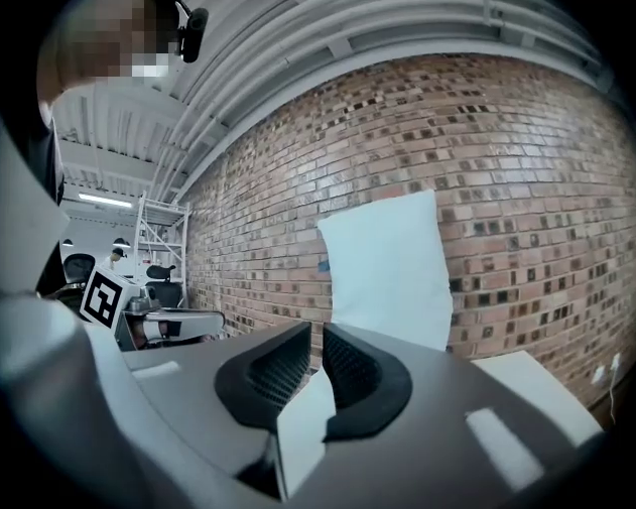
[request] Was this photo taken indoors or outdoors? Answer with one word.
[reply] Indoors
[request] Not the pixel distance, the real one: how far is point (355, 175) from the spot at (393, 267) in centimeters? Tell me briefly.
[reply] Roughly 43.3 centimeters.
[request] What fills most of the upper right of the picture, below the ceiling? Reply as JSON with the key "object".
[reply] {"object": "brick wall"}
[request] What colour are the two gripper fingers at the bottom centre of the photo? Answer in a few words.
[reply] Black
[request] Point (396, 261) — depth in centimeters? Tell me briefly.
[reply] The depth is 36.3 centimeters.
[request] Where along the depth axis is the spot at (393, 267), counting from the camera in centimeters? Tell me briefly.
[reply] About 36.4 centimeters.
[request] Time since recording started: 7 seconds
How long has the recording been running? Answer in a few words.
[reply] 7 seconds
